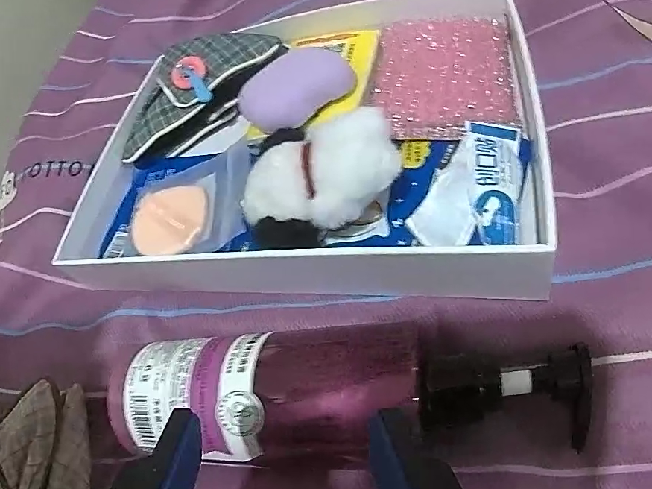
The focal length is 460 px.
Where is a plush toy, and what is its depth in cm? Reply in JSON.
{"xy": [311, 179], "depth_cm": 19.2}
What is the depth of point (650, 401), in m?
0.124
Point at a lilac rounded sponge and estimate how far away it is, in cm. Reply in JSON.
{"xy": [303, 78], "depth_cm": 22.7}
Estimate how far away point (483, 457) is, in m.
0.153
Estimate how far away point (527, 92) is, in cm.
17.4
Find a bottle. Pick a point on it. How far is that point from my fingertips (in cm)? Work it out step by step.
Where the fingertips would meet: pixel (286, 427), depth ≈ 12.9 cm
Bottle: pixel (274, 394), depth ≈ 15.5 cm
Ahead = object depth − fingertip depth = 15.5 − 12.9 = 2.6 cm
Right of the fingertips ≈ -0.4 cm
Down from the fingertips ≈ -0.5 cm
Straight-line distance = √(ahead² + right² + down²) = √(2.6² + (-0.4)² + (-0.5)²) = 2.7 cm
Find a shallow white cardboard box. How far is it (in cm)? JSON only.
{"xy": [478, 270], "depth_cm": 15.3}
